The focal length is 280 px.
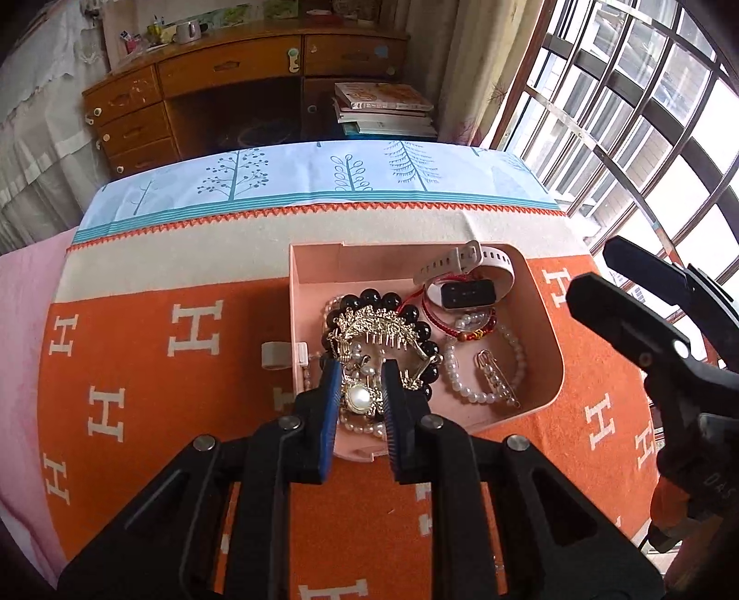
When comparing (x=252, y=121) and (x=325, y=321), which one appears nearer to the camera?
(x=325, y=321)

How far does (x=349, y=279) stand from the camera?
0.219m

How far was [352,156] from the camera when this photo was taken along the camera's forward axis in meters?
0.316

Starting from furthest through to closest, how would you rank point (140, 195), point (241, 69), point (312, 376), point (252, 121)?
point (252, 121), point (241, 69), point (140, 195), point (312, 376)

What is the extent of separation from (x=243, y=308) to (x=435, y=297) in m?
0.148

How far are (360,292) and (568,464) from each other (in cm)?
23.9

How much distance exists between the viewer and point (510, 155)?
1.260ft

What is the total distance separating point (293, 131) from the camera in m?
1.054

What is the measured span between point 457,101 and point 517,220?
0.452 metres

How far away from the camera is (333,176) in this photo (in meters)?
0.293

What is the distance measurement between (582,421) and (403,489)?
17.6 cm

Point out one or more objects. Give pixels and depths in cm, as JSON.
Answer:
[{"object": "pink tray", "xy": [550, 342], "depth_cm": 17.0}, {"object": "gold hair comb", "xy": [370, 330], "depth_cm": 18.8}, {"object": "orange blanket", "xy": [139, 369], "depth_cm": 16.6}]

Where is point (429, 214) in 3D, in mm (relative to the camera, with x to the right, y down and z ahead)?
(68, -77, 275)

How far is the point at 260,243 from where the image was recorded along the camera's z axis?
0.236 meters

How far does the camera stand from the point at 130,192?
260 millimetres

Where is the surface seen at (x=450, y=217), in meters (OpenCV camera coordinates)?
(0.091, -0.075, 0.277)

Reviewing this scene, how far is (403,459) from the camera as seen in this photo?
67mm

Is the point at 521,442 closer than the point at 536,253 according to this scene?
Yes
